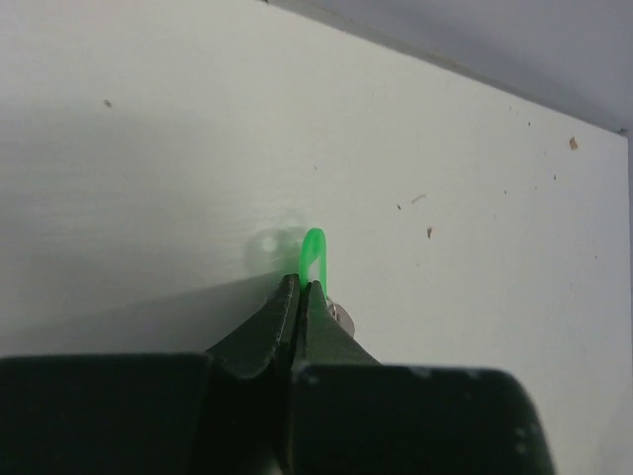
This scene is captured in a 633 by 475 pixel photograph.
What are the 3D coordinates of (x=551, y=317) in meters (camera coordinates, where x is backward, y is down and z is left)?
(-0.339, 0.066, -0.208)

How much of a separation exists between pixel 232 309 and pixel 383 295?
8.1 centimetres

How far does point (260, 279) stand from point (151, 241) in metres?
0.04

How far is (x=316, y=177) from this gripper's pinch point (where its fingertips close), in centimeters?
4.5

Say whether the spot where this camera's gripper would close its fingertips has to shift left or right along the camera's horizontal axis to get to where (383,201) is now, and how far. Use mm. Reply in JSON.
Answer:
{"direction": "right", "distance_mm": 38}

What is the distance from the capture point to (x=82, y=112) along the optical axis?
10.4 centimetres

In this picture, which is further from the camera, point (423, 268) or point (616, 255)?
point (616, 255)

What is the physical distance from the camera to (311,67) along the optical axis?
6.19 inches

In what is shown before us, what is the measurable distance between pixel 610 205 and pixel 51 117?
56.7cm

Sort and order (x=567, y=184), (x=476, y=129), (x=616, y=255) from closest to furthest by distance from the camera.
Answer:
(x=476, y=129)
(x=567, y=184)
(x=616, y=255)

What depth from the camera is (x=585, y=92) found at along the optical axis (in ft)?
1.13

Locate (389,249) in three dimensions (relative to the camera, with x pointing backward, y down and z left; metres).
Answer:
(-0.190, 0.004, -0.036)

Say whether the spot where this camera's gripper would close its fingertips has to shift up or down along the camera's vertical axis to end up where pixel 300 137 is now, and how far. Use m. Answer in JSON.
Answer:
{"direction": "up", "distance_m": 0.058}

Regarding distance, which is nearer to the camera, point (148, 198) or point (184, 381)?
point (184, 381)

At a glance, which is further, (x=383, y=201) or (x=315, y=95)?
(x=383, y=201)

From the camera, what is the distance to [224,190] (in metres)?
0.13

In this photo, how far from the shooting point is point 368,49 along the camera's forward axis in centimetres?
18.0

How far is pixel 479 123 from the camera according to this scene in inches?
9.85

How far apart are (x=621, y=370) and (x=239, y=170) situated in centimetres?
60.8

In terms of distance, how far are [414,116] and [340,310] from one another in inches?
4.33

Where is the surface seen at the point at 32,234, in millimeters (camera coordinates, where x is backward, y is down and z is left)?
(-97, -2, 71)

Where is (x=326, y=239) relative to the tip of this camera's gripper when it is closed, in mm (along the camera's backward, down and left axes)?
(-14, -18, -10)

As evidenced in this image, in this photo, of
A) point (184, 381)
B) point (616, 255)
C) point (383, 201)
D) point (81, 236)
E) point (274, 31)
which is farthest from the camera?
point (616, 255)

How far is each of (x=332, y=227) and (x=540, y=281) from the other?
0.792 feet

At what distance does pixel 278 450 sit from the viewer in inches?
2.77

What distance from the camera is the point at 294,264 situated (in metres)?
0.15

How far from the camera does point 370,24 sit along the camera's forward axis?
0.612ft
